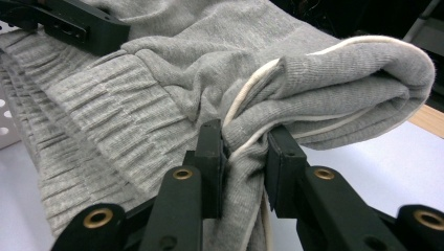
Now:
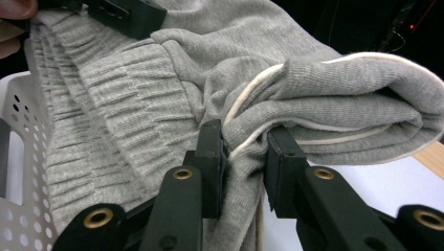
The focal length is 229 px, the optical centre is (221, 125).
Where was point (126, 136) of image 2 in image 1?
moved
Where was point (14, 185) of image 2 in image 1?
out of view
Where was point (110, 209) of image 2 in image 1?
on the gripper
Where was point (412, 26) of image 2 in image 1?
out of view
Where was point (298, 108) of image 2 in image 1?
moved
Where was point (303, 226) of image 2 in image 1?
on the gripper
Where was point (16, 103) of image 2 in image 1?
out of view
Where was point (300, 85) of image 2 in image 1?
moved
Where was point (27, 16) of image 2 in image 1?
out of view
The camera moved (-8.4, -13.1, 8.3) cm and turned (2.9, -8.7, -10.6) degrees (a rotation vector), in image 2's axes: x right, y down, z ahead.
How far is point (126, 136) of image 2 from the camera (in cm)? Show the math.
In image 1: it moved, so can't triangulate
Depth by eye ~ 9.4 cm
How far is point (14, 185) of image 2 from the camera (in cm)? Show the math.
In image 1: out of view, so can't triangulate
Depth by eye ~ 19.3 cm
